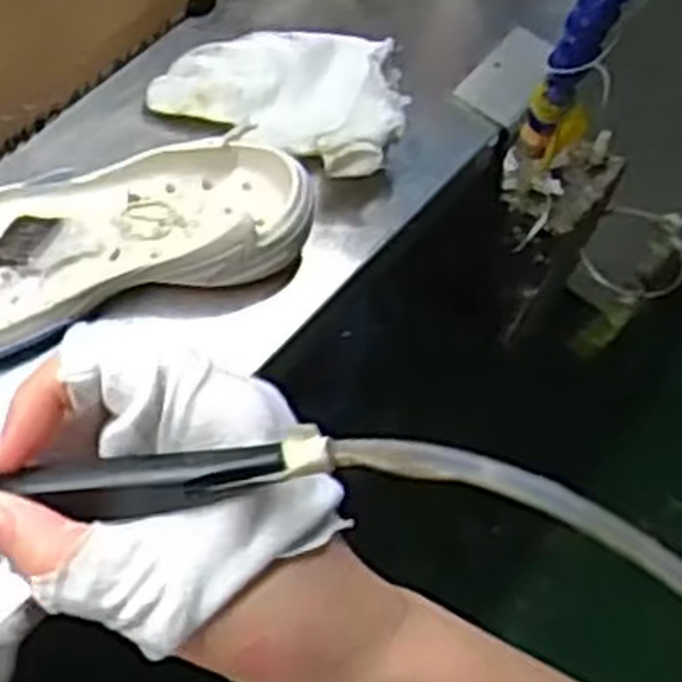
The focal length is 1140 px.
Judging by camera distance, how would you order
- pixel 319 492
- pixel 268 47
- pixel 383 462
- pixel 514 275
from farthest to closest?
pixel 514 275 → pixel 268 47 → pixel 319 492 → pixel 383 462

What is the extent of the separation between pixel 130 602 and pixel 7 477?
50mm

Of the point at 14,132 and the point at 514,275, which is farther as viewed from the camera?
the point at 514,275

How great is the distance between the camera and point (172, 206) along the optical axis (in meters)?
0.67

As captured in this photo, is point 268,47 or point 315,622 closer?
point 315,622

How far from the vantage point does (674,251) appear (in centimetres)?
88.4

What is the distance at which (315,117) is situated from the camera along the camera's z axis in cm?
73.8

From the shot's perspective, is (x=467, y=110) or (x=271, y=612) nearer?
(x=271, y=612)

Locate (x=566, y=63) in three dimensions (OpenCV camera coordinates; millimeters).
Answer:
(139, -172, 710)

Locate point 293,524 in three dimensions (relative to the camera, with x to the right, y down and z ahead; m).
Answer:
(-0.013, 0.049, 0.306)

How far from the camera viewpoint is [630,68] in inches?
43.04

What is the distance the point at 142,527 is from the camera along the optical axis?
29.7cm

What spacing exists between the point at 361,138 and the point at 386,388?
0.61 meters

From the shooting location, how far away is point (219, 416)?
0.30 metres

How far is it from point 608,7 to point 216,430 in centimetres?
44.7

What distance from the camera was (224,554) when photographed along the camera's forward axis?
297 mm

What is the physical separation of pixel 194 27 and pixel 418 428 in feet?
1.90

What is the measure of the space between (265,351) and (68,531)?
1.187ft

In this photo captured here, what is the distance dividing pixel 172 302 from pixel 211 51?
0.587 ft

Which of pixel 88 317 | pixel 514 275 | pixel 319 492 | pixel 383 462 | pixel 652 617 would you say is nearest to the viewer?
pixel 383 462

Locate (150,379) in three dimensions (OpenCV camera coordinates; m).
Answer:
(-0.050, 0.010, 0.300)

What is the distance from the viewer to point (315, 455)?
288 mm

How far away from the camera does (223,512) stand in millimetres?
299
